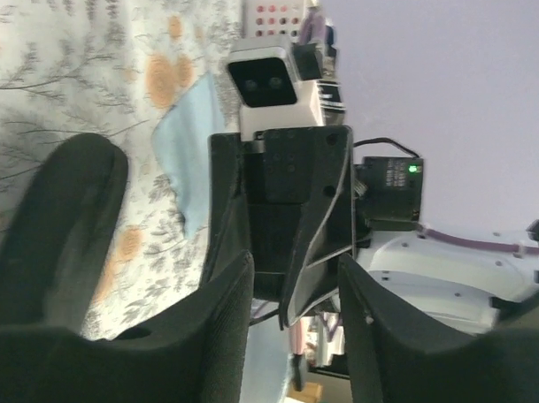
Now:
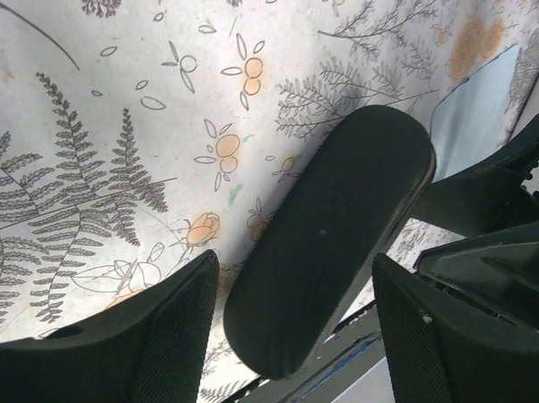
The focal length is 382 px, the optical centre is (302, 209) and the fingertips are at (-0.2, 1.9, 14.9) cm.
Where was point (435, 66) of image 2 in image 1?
[135, 100]
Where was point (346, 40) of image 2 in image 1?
[17, 90]
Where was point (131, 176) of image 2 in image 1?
out of view
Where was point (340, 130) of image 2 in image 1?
[43, 173]
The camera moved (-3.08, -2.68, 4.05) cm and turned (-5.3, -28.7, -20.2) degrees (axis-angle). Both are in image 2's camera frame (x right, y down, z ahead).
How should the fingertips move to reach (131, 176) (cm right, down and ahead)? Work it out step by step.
Match in image 1: out of view, so can't triangulate
Estimated depth ≈ 15.2 cm
Right of the camera = (x - centre x) * depth / focal length = (131 - 302) * 15.2 / 382 = -6.8 cm
Down from the camera = (y - centre y) * depth / focal length = (176 - 209) * 15.2 / 382 = -1.3 cm
Offset = (right, down, depth) - fingertips = (-6.8, -1.3, 15.2) - (-0.2, 1.9, 14.9) = (-6.6, -3.2, 0.3) cm
Would the fingertips close on that exact spot? no
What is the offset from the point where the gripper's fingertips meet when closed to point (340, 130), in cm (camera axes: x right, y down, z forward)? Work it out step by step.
Match in image 1: (43, 173)
Lens distortion: too large to triangulate
Estimated depth ≈ 21.6 cm
Right of the camera = (x - centre x) * depth / focal length = (340 - 302) * 21.6 / 382 = 2.1 cm
Down from the camera = (y - centre y) * depth / focal length = (130 - 209) * 21.6 / 382 = -4.5 cm
Offset = (right, down, depth) - fingertips = (2.1, -4.5, 21.6) - (-0.2, 1.9, 14.9) = (2.3, -6.4, 6.7) cm
Would the fingertips close on that exact spot? no
